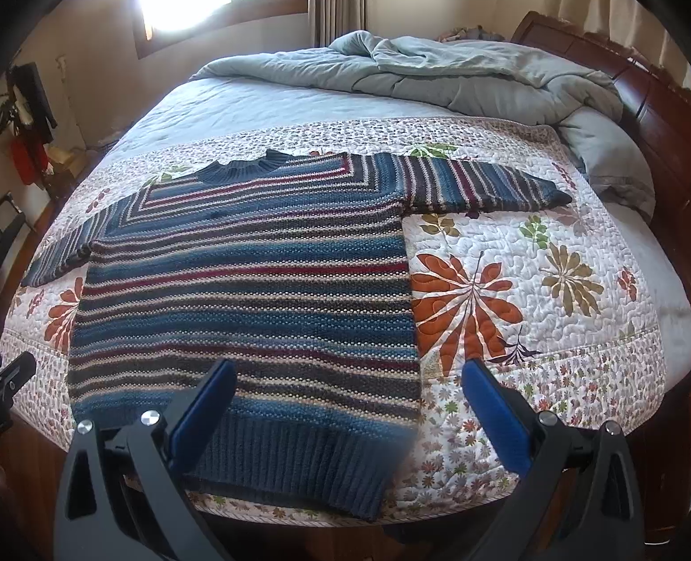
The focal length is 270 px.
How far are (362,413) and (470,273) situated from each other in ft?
0.707

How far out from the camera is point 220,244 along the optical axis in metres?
0.348

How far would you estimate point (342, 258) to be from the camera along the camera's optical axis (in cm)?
33.0

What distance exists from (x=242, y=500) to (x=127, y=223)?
0.484m

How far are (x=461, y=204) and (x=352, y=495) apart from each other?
40.7 cm

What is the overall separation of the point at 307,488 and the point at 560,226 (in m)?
0.549

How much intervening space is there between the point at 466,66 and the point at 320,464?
3.066 ft

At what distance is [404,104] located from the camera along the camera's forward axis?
0.706 metres

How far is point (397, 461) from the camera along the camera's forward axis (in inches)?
8.26

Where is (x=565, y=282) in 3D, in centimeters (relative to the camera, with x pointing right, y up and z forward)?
(32.9, -0.1, 31.1)

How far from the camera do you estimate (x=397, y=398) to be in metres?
0.239

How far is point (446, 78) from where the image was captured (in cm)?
60.7

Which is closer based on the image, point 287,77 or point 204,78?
point 287,77

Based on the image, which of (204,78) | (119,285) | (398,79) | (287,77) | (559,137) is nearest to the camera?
(119,285)

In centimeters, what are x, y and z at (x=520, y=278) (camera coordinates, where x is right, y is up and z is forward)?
(23.9, 0.4, 31.9)

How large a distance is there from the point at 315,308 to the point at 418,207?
21.5 centimetres

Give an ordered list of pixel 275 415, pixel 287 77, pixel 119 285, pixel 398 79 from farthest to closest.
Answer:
pixel 287 77, pixel 398 79, pixel 119 285, pixel 275 415

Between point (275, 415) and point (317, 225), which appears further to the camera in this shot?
point (317, 225)

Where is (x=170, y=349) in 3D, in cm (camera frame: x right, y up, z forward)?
(-20.3, -7.8, 26.1)

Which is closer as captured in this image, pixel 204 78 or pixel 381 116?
pixel 381 116

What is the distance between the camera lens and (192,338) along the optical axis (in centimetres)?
26.9

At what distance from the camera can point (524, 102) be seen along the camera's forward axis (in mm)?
503

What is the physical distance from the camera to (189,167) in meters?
0.520
